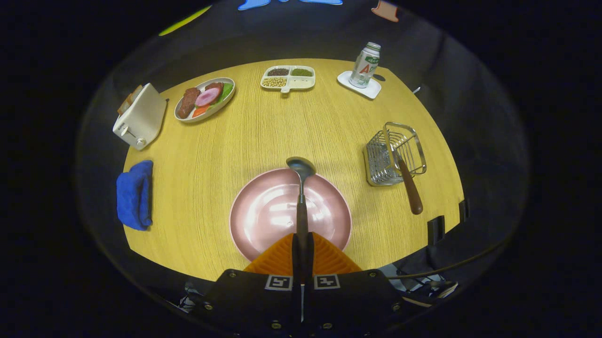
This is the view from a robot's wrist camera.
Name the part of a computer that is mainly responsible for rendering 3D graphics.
The GPU (graphics card)
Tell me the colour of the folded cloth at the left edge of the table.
The folded cloth is blue.
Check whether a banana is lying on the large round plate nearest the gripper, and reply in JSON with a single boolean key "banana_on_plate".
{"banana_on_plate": false}
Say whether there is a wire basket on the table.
Yes, there is.
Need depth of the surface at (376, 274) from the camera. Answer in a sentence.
From where the picture was taken, the surface at (376, 274) is about 2.4 in away.
